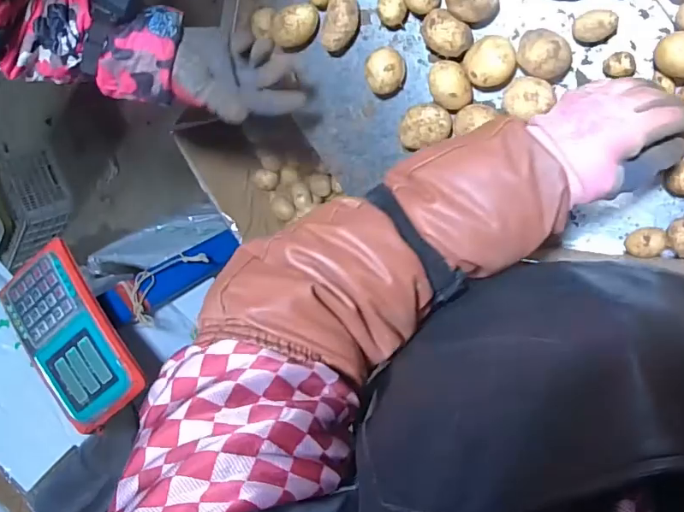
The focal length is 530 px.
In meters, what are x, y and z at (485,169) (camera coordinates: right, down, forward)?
(0.098, -0.060, 0.348)

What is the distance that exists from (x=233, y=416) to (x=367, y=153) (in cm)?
43.0

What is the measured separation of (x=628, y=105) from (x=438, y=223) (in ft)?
0.553

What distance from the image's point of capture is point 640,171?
354 millimetres

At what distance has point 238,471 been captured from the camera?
0.200m

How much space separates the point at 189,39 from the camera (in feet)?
1.753

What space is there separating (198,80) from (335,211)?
237mm

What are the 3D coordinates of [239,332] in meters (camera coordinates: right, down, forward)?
(-0.062, 0.046, 0.308)

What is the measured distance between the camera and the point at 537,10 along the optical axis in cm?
46.2

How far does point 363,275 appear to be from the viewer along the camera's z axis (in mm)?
336

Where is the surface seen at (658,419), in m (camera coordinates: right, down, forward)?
(0.121, 0.073, 0.180)

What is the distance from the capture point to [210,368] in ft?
0.912

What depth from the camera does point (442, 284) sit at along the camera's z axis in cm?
38.0

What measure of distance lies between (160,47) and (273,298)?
31.7 centimetres

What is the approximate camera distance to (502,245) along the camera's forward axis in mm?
355

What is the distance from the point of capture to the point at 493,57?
469 mm
